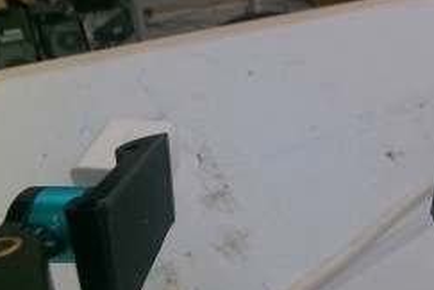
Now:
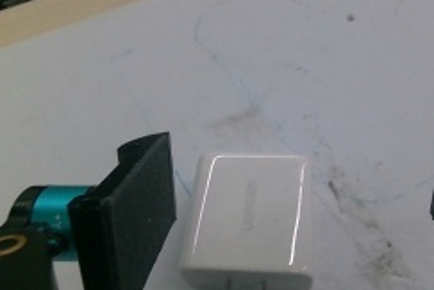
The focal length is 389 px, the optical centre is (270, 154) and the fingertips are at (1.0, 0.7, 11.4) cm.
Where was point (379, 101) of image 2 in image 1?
[251, 115]
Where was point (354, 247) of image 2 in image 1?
[201, 187]
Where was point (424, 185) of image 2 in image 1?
[264, 158]
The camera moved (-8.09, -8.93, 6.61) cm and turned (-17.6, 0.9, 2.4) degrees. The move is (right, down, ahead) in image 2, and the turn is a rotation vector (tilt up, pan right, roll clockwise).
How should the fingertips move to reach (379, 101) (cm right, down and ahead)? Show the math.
Same point in image 1: (251, 115)
Lens distortion: small
Without the rotation = (251, 115) rotated by (17.6, -0.9, -2.4) degrees = (239, -13)
Shift in x = 239 − 379 = -140 px
Pixels from centre = 239 − 270 = -31 px
Depth = (focal length × move right − pixels from centre × move ahead) ÷ shift = (389 × (-8.09) − (-31) × 6.61) ÷ (-140) = (-3147.01 − (-204.91)) ÷ (-140) = -2942.1 ÷ (-140) = 21.0 cm
Right of the camera = (x − centre x) × depth ÷ focal length = (379 − 270) × 21.0 ÷ 389 = 5.9 cm
Down from the camera = (y − centre y) × depth ÷ focal length = (101 − 154) × 21.0 ÷ 389 = -2.9 cm
From the fingertips = (right, down, depth) − fingertips = (5.9, -2.9, 21.0) − (1.0, 0.7, 11.4) = (4.9, -3.6, 9.6) cm
Would the fingertips close on that exact spot? no
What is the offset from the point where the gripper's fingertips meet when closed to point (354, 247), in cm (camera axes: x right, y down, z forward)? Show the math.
Same point in image 1: (201, 187)
Lens distortion: small
Without the rotation = (201, 187) rotated by (17.6, -0.9, -2.4) degrees = (192, 69)
Shift in y = 69 − 247 = -178 px
Pixels from centre = 69 − 154 = -85 px
Depth = (focal length × move down − pixels from centre × move ahead) ÷ shift = (389 × (-8.93) − (-85) × 6.61) ÷ (-178) = (-3473.77 − (-561.85)) ÷ (-178) = -2911.92 ÷ (-178) = 16.4 cm
Right of the camera = (x − centre x) × depth ÷ focal length = (354 − 270) × 16.4 ÷ 389 = 3.5 cm
Down from the camera = (y − centre y) × depth ÷ focal length = (247 − 154) × 16.4 ÷ 389 = 3.9 cm
From the fingertips = (right, down, depth) − fingertips = (3.5, 3.9, 16.4) − (1.0, 0.7, 11.4) = (2.5, 3.2, 5.0) cm
Would the fingertips close on that exact spot? no
